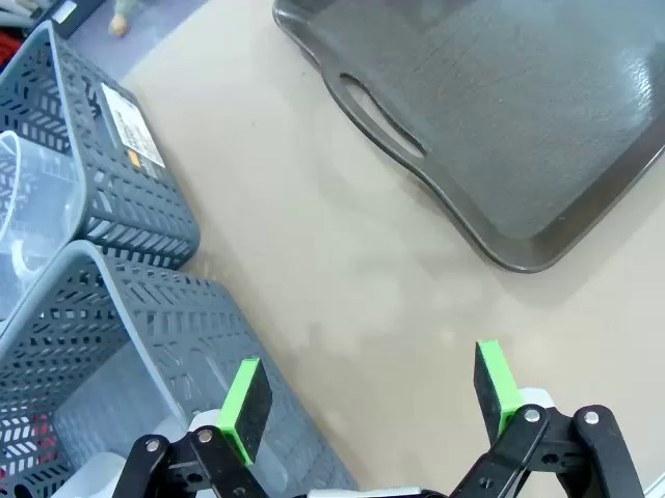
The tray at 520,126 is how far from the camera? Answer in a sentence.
The depth of the tray at 520,126 is 0.230m.
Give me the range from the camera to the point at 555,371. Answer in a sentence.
From the viewpoint of this photo, the point at 555,371 is 0.213m away.
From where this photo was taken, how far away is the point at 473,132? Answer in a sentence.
The depth at the point at 473,132 is 0.237m.
